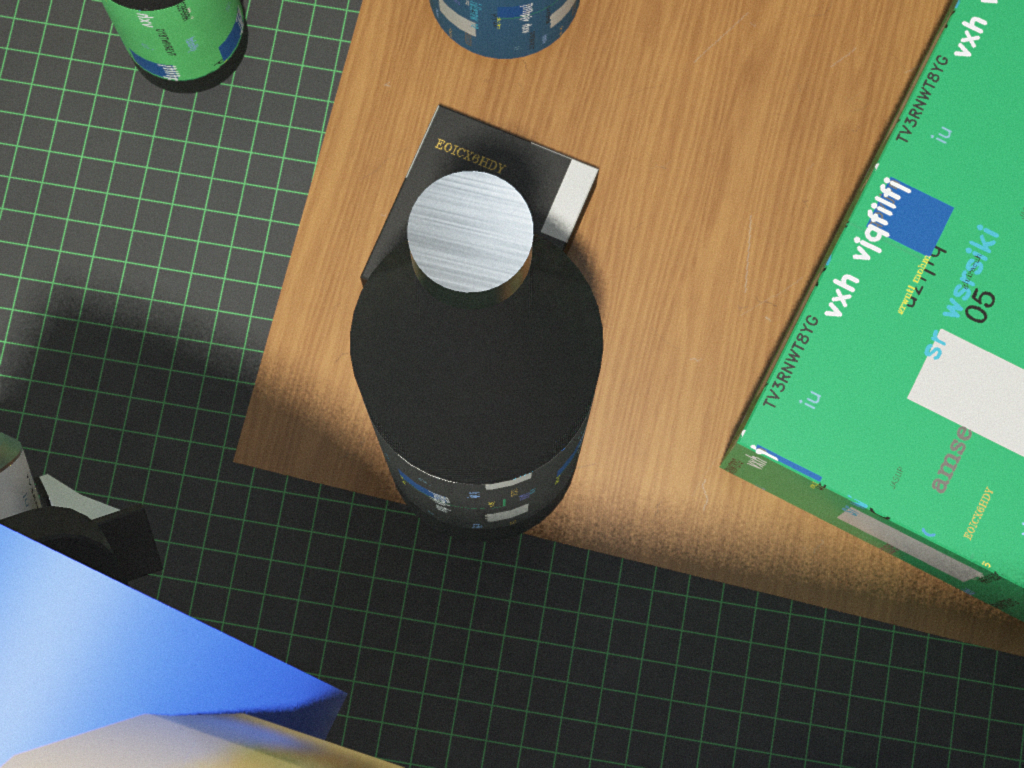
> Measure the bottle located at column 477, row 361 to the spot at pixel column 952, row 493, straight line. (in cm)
That's roughly 24.6 cm.
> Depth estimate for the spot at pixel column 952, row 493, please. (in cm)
It's 67.2 cm away.
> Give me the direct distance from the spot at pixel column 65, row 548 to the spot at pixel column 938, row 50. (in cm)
It's about 41.2 cm.
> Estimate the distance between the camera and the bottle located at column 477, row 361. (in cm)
Roughly 50.1 cm.
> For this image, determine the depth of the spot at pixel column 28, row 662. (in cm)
28.4 cm.
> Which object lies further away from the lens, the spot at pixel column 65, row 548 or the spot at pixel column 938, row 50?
I'd go with the spot at pixel column 938, row 50.
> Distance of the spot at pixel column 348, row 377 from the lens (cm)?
About 73.9 cm from the camera.
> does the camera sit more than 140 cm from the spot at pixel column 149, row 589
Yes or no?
No
